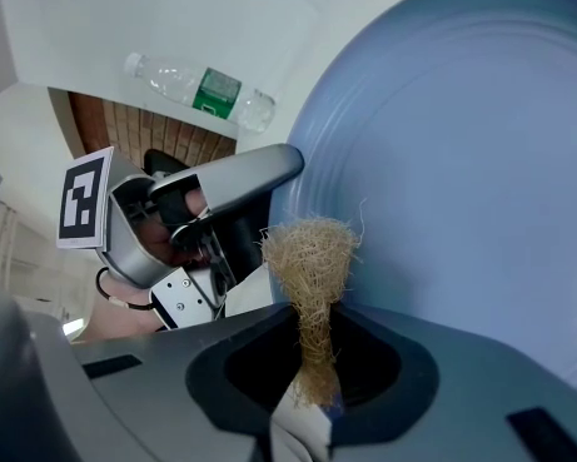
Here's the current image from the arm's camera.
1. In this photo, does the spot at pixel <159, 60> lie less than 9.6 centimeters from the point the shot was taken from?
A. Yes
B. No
B
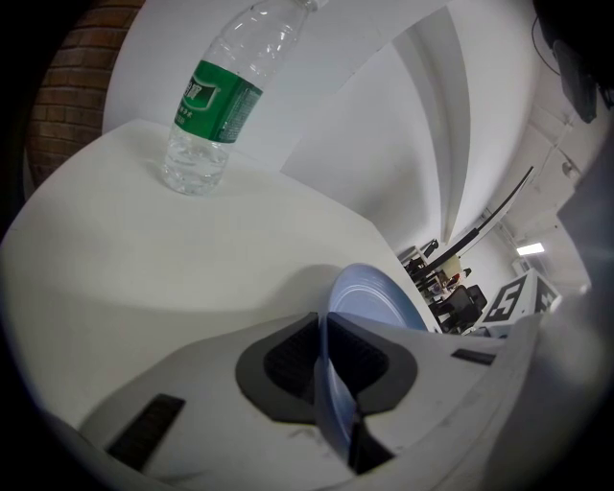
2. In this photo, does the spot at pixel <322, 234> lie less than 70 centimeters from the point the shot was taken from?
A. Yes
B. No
A
